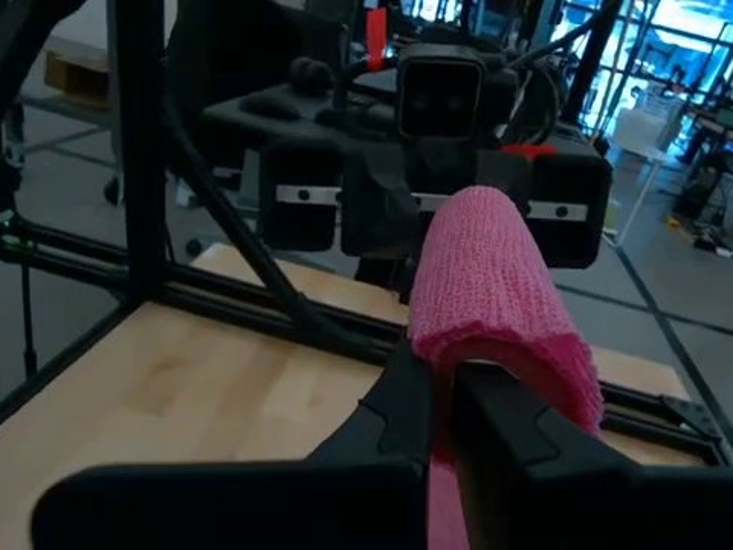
**Question:** What depth does the camera see the surface at column 724, row 193 at?
**Answer:** 414.3 centimeters

**Question:** Distance of the surface at column 683, row 297 from the lens?
**Answer:** 289.1 centimeters

**Question:** I need to know: is the surface at column 327, row 358 nearer the camera than the surface at column 461, row 110 is?
**Answer:** no

**Question:** Range to the surface at column 188, row 289?
**Answer:** 65.8 centimeters

**Question:** How far from the camera would you say the surface at column 393, row 297 is?
**Answer:** 75.1 centimeters

**Question:** How far is the surface at column 461, row 110 from the surface at column 393, row 297?
**Answer:** 48.6 centimeters

**Question:** Along the viewing direction, how far away is the surface at column 365, row 469?
**Answer:** 3.6 centimeters

**Question:** how far the surface at column 365, row 469 from the surface at column 327, row 358
**Answer:** 58.5 centimeters

